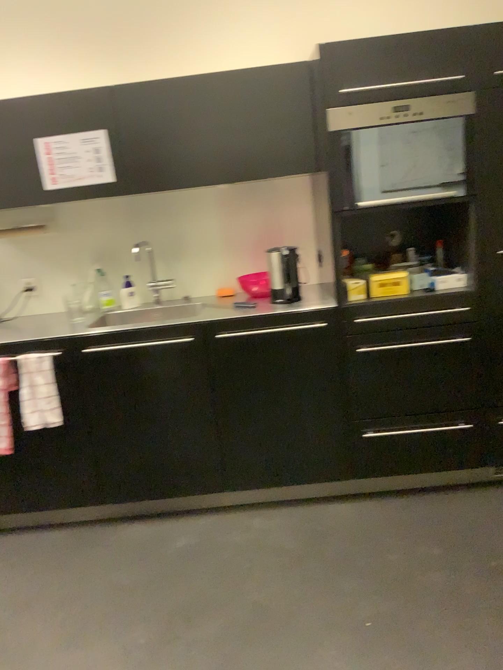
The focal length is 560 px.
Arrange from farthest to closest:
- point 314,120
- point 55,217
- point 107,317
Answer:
1. point 55,217
2. point 107,317
3. point 314,120

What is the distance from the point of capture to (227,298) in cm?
283

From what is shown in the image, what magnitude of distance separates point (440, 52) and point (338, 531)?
1.89 m

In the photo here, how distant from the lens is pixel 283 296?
2410mm

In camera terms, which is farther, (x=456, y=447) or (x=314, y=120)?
(x=456, y=447)

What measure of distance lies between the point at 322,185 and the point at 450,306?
745mm

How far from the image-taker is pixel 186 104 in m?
2.34

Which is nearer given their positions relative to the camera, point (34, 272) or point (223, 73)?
point (223, 73)

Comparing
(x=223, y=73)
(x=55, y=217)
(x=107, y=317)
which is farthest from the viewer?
(x=55, y=217)

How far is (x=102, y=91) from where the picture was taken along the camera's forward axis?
92.8 inches

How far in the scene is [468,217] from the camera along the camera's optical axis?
2234mm

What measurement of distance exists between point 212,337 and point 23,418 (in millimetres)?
866

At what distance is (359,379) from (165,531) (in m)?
1.06

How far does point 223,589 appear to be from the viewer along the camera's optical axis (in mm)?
2010

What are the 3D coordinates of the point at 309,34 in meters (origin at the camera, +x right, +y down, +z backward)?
(0.27, -1.37, -2.61)

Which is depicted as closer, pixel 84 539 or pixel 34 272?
pixel 84 539

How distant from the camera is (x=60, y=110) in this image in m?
2.34

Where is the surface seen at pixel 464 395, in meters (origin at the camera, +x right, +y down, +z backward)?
(0.91, 0.29, -2.38)

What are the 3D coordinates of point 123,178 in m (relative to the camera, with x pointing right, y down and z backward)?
(-0.55, -0.65, -2.43)

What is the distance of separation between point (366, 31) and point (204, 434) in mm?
1964

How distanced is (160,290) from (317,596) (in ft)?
5.30

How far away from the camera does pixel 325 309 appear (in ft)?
7.54

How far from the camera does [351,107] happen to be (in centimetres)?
211
